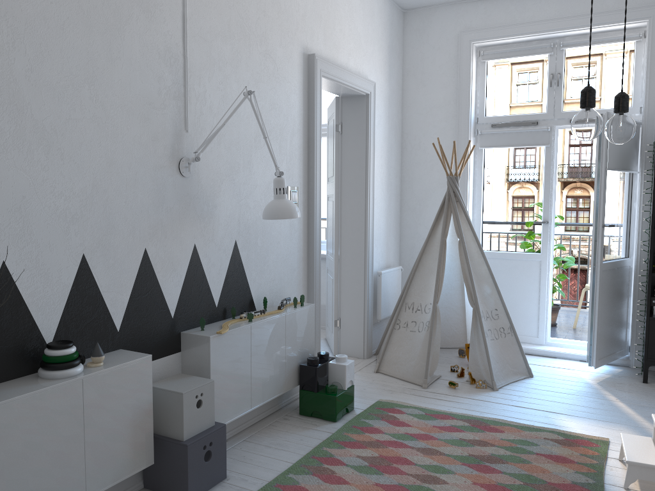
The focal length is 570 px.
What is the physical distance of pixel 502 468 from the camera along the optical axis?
264 cm

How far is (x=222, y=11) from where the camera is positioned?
2.83 m

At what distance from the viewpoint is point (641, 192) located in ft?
13.7

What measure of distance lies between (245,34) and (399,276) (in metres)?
2.57

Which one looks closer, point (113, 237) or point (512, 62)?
point (113, 237)

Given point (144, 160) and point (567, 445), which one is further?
point (567, 445)

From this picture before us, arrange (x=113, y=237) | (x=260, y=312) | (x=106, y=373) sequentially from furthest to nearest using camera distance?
(x=260, y=312), (x=113, y=237), (x=106, y=373)

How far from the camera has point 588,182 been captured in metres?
24.7

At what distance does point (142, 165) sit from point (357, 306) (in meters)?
2.44

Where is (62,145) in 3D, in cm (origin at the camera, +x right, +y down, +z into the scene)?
(-97, -38, 208)

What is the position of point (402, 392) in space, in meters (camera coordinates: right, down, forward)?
(0.49, 0.93, 3.71)

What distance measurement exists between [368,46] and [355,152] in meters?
0.82

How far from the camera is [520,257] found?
4.77 m

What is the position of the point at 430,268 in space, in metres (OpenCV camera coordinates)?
(0.76, 0.14, 4.19)

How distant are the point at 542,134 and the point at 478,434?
2.67 metres

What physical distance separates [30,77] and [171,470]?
5.29 feet

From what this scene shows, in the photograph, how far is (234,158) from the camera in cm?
297

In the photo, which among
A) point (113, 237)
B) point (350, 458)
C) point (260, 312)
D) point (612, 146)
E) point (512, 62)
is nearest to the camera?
point (113, 237)

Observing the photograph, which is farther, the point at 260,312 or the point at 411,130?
the point at 411,130

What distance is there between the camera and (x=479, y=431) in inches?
121

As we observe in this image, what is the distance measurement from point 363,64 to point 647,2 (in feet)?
6.85

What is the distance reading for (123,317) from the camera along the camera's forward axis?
2361 millimetres

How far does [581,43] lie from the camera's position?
443cm
